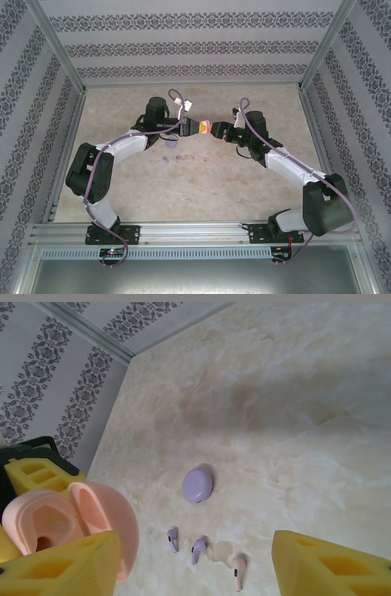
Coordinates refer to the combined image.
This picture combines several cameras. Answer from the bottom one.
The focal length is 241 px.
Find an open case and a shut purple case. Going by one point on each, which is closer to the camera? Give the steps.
Open case: pixel (55, 522), depth ≈ 9.5 cm
Shut purple case: pixel (197, 485), depth ≈ 32.9 cm
Comparison: 9.5 < 32.9
Closer: open case
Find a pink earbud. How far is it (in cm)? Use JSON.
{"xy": [238, 570], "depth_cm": 25.6}
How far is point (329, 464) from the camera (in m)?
0.24
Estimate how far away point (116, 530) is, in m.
0.09
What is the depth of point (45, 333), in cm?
65.6
